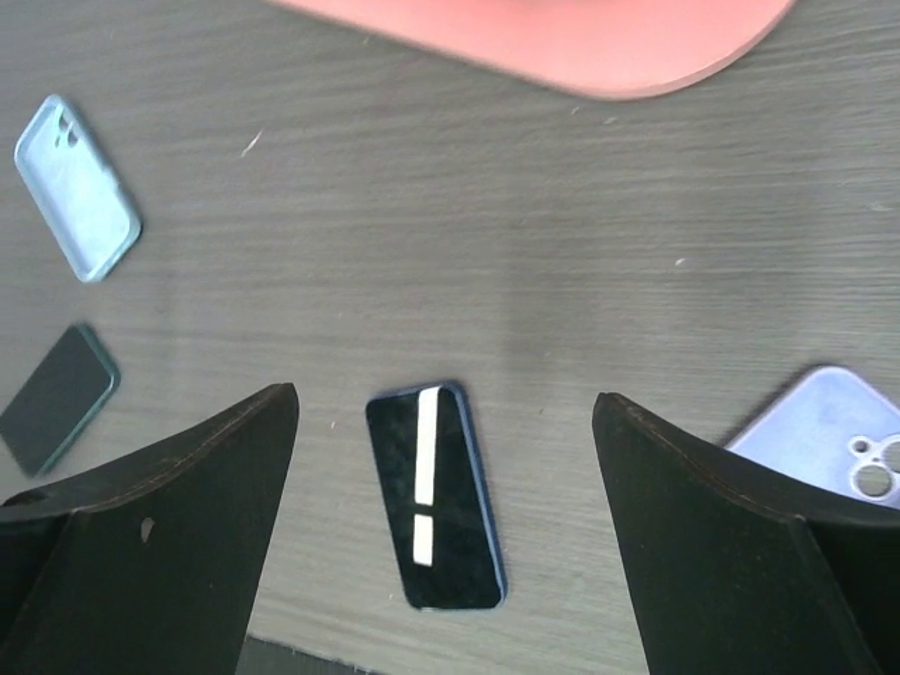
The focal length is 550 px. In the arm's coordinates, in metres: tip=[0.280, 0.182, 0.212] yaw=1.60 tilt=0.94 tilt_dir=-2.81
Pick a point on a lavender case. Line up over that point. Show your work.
Lavender case: at (823, 443)
Where the gripper would land: (567, 369)
Gap right in the picture ≈ 0.133 m
Gap up in the picture ≈ -0.035 m
Picture right, in the arm's axes = (cos(yaw), sin(yaw)) = (cos(1.60), sin(1.60)) = (-0.029, 1.000)
Picture up, in the arm's axes = (-sin(yaw), cos(yaw)) = (-1.000, -0.029)
Move = gap right × picture right + gap up × picture up = 0.133 × (-0.029, 1.000) + (-0.035) × (-1.000, -0.029) = (0.031, 0.134) m
New position = tip + move = (0.280, 0.182) + (0.031, 0.134) = (0.311, 0.316) m
Distance to move = √(0.031² + 0.134²) = 0.138 m
Lined up before moving (within 0.02 m)? 0.138 ≥ 0.02, so no
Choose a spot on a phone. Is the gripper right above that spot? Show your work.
Phone: at (433, 497)
Where the gripper would land: (567, 369)
Gap right in the picture ≈ -0.085 m
Gap up in the picture ≈ -0.085 m
Picture right, in the arm's axes = (cos(yaw), sin(yaw)) = (cos(1.60), sin(1.60)) = (-0.029, 1.000)
Picture up, in the arm's axes = (-sin(yaw), cos(yaw)) = (-1.000, -0.029)
Move = gap right × picture right + gap up × picture up = -0.085 × (-0.029, 1.000) + (-0.085) × (-1.000, -0.029) = (0.087, -0.083) m
New position = tip + move = (0.280, 0.182) + (0.087, -0.083) = (0.367, 0.099) m
Distance to move = √(0.087² + (-0.083)²) = 0.120 m
Lined up (within 0.02 m)? 0.120 ≥ 0.02, so no
